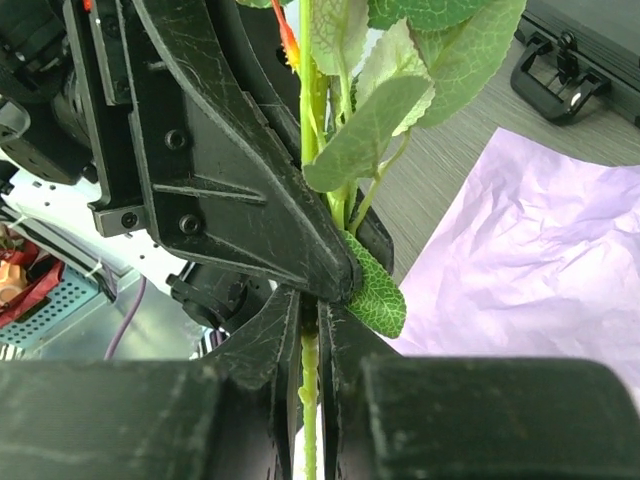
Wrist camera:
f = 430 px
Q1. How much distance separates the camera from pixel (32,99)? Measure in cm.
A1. Roughly 21.7 cm.

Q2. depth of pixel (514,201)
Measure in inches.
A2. Maybe 18.9 in.

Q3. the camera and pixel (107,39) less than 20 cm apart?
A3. Yes

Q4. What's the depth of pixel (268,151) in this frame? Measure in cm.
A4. That's 12.0 cm.

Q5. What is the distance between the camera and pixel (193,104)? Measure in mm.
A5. Close to 140 mm.

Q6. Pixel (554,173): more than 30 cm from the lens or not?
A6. Yes

